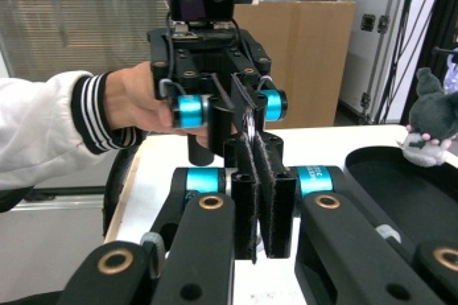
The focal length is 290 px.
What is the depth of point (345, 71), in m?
2.40
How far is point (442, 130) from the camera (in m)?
0.37
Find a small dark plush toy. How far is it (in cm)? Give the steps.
Location: (442, 110)
Edge pixels: (424, 165), (447, 93)
Size in the image = √((447 - 424)² + (165 - 93)²) = 76 px
Actual size ≈ 10.0 cm
Distance from the camera = focal length · actual size / size in the image = 290 · 10.0 / 76 = 38.2 cm
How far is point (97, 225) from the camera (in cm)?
130.0
